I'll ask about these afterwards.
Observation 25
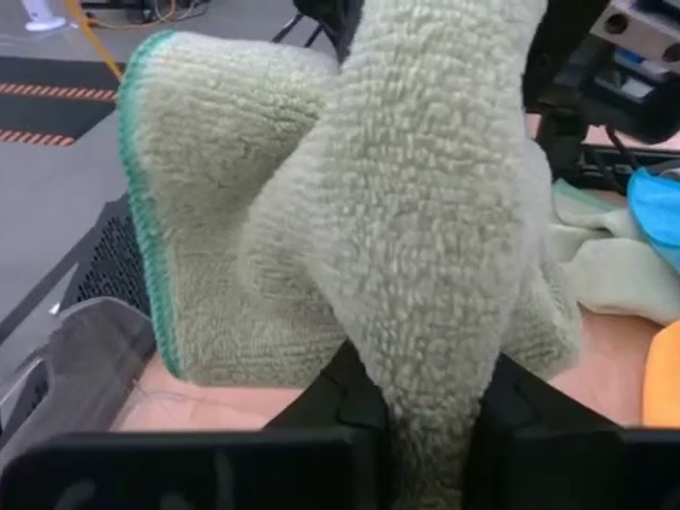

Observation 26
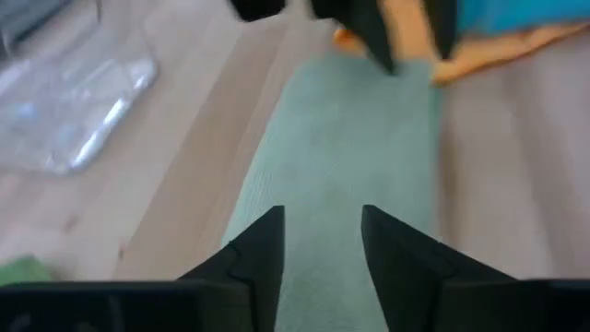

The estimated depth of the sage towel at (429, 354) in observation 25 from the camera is 7.1cm.
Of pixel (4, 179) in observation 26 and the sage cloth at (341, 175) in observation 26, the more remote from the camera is pixel (4, 179) in observation 26.
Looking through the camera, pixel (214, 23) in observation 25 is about 362.3cm away.
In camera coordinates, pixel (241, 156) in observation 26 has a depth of 21.6cm.
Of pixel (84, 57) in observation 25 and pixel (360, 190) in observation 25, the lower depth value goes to pixel (360, 190) in observation 25.
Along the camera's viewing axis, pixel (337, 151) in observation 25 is 7.4cm out.
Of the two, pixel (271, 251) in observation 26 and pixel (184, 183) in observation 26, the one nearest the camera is pixel (271, 251) in observation 26.
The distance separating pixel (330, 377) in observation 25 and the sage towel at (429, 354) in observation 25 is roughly 1.6cm.
